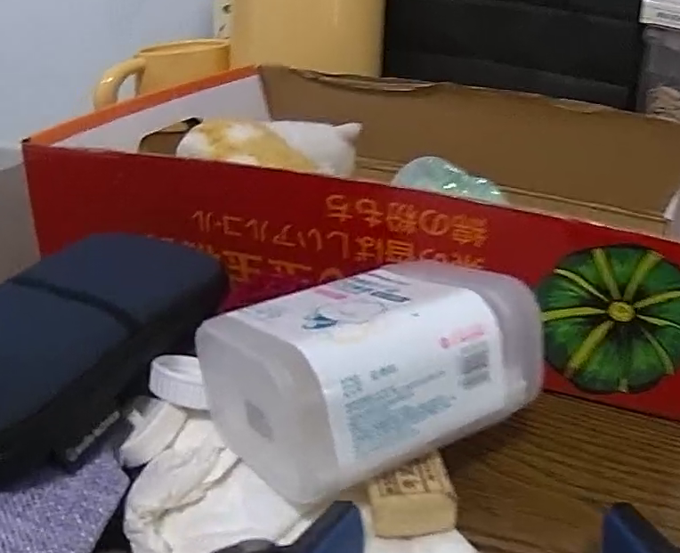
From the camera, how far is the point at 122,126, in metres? about 0.369 metres
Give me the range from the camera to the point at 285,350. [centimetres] about 15.6 centimetres
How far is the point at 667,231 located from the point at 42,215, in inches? about 14.4 inches
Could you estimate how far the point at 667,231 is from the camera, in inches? about 15.1 inches
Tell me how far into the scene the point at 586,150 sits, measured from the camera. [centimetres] about 40.5 centimetres
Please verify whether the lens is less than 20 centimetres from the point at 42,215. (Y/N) N
